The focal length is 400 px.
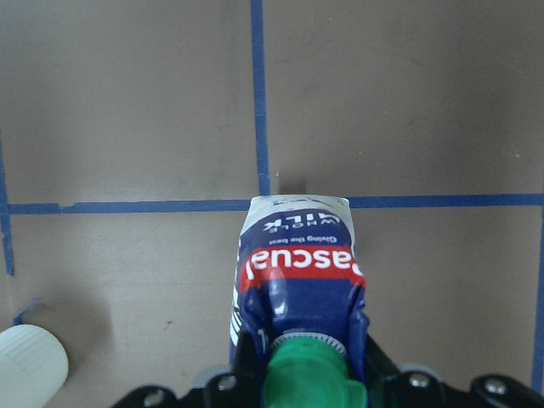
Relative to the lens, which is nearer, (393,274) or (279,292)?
(279,292)

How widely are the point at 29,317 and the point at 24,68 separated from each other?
0.232 m

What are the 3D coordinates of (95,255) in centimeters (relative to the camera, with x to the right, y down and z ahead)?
(-16.4, 4.7, 36.5)

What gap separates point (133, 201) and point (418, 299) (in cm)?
26.7

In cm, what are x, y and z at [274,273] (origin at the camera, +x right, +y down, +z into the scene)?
(0.0, 2.6, 15.0)

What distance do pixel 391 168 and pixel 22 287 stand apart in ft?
1.178

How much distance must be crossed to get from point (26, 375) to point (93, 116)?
0.226 metres

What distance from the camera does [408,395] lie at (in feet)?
0.344

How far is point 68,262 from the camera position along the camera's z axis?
368mm

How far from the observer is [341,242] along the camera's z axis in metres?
0.162

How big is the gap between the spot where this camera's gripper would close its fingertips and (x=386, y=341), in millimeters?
222

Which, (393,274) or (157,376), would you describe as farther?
(157,376)

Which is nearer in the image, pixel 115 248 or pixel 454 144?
pixel 454 144

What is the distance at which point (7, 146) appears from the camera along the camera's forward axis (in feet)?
1.173

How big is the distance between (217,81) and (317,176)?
0.117 metres

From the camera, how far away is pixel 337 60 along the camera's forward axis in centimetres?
32.4

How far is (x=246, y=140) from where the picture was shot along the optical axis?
1.113 feet

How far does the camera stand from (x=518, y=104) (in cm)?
31.8

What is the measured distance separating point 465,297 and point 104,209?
328 millimetres

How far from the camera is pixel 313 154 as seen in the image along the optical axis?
33.6 cm

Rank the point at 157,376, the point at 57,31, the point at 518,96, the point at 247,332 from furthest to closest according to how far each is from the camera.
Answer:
the point at 157,376, the point at 57,31, the point at 518,96, the point at 247,332

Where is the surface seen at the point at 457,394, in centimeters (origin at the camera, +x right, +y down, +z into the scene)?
(5.1, 5.3, 11.0)

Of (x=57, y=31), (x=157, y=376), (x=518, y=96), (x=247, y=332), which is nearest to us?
(x=247, y=332)

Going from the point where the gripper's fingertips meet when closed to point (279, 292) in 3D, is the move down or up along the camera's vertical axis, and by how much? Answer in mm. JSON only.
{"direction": "up", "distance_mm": 25}

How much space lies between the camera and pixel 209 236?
1.160 ft

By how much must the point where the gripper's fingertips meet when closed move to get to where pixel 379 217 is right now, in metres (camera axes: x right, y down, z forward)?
(0.079, -0.046, 0.179)

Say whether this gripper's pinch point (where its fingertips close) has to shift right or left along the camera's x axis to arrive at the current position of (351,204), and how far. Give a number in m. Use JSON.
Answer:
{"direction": "right", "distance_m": 0.055}
